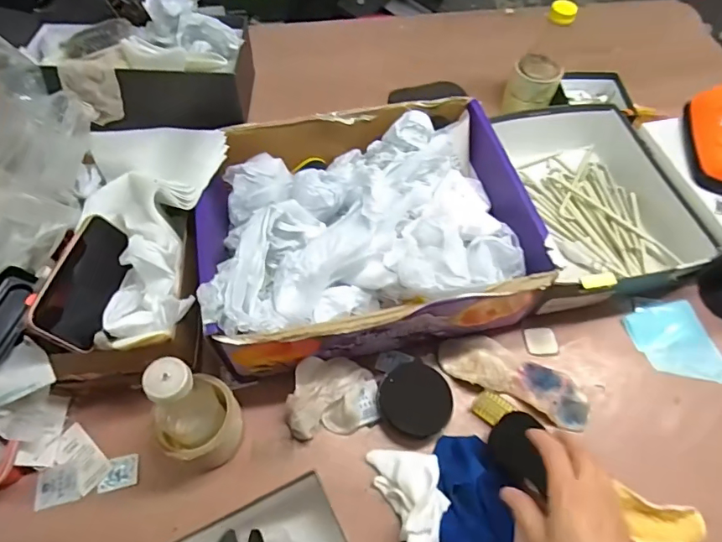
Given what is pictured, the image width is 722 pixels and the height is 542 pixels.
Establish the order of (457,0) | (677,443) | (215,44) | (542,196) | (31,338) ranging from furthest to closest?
(457,0)
(542,196)
(215,44)
(677,443)
(31,338)

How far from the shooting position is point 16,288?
0.54 meters

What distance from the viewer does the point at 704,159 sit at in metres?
0.66

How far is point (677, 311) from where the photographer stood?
26.77 inches

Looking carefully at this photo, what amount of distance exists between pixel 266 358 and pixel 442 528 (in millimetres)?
274

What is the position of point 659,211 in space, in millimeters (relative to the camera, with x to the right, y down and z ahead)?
(503, -101, 802)

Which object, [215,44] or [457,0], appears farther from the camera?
[457,0]

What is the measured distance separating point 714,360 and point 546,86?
19.79 inches

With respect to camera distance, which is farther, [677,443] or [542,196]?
[542,196]

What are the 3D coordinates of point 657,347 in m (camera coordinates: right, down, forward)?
(0.409, 0.105, 0.654)

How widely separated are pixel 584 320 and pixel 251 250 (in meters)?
0.47

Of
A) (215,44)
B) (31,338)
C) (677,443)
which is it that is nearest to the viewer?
(31,338)

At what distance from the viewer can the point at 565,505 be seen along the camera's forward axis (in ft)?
1.23

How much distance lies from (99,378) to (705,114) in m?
0.90

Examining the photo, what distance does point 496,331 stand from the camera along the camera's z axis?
0.66m

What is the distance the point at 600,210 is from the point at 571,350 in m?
0.25

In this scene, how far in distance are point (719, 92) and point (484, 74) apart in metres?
0.44

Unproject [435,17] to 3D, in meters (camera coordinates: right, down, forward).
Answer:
(0.156, -0.526, 0.992)

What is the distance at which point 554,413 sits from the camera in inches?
23.22

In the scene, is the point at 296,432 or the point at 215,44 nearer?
the point at 296,432

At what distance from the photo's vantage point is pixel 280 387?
617mm

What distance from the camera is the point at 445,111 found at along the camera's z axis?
2.307 feet

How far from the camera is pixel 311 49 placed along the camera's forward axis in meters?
0.95
